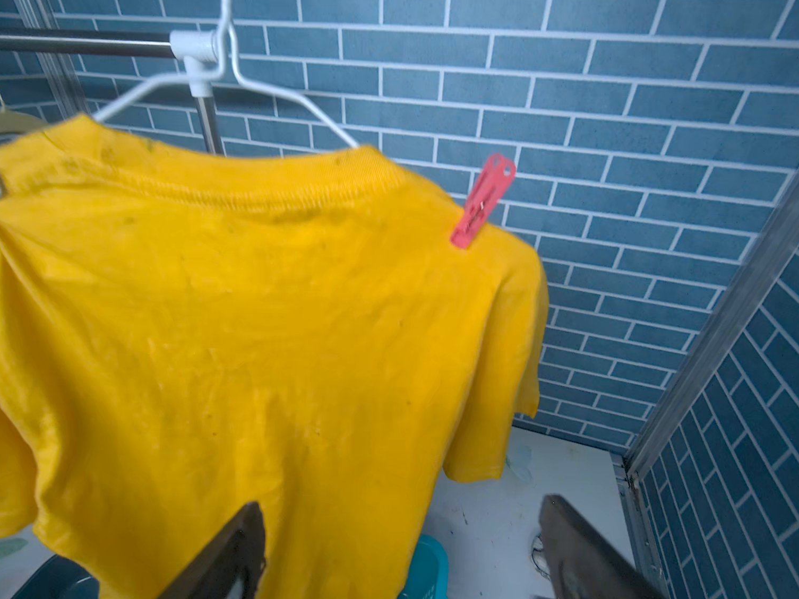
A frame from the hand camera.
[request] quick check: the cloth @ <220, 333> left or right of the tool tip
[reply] left
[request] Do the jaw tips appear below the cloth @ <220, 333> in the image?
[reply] yes
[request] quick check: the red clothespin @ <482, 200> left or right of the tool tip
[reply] right
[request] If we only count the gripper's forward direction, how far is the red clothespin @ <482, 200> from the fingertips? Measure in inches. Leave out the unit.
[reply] 6.7
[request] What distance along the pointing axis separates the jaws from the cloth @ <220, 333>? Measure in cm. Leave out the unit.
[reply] 15.4
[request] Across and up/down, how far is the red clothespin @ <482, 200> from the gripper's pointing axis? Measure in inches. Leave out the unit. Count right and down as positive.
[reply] 2.1, -1.7
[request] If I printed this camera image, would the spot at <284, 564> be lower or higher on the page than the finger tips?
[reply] lower
